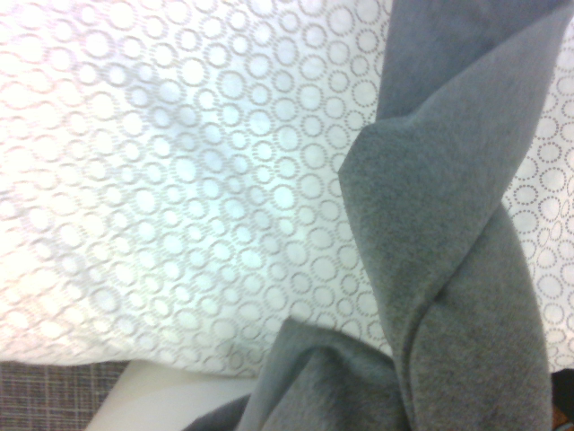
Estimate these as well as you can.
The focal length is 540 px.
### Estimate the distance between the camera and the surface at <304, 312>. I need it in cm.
31.5cm

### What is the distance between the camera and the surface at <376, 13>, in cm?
28.5cm

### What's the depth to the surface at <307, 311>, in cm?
31.5cm

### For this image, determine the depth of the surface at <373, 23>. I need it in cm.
28.5cm

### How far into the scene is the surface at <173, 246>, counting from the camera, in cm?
30.6cm

